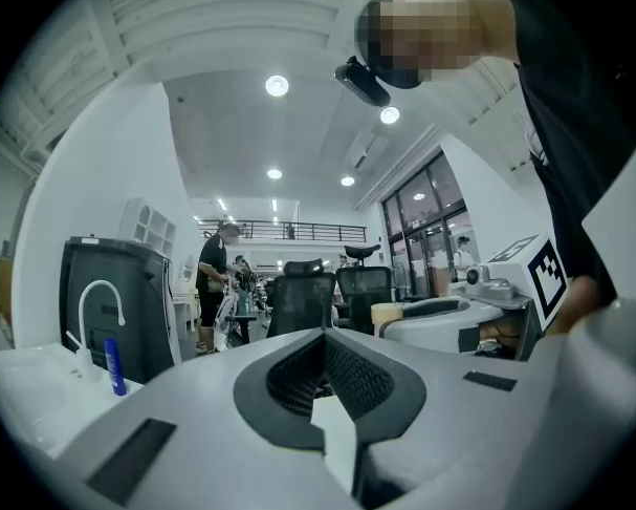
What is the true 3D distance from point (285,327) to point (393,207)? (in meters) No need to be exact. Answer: 6.6 meters
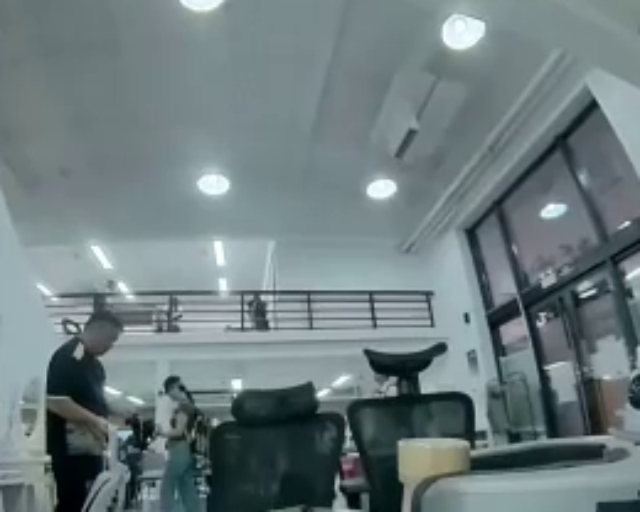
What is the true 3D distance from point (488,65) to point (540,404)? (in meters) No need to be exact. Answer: 5.0 meters
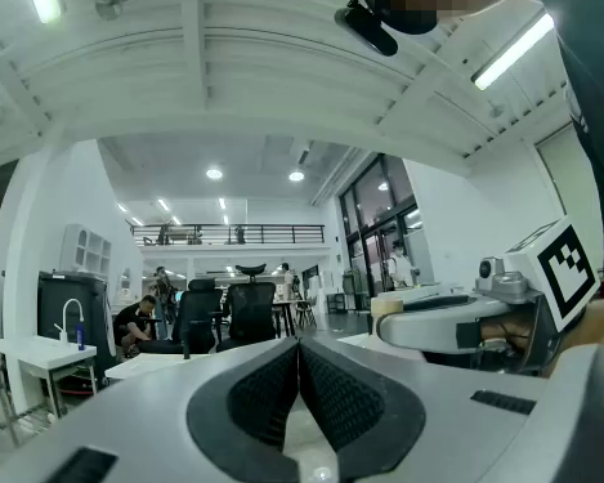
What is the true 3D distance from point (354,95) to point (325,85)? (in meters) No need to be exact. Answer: 0.3 meters
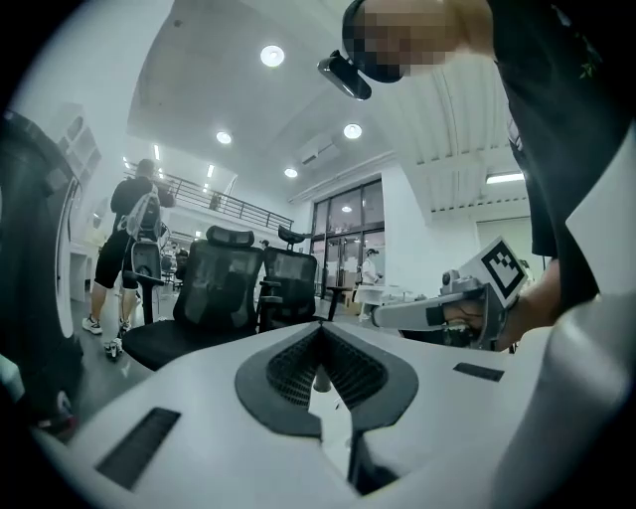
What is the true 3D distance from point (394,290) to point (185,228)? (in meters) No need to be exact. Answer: 7.1 meters
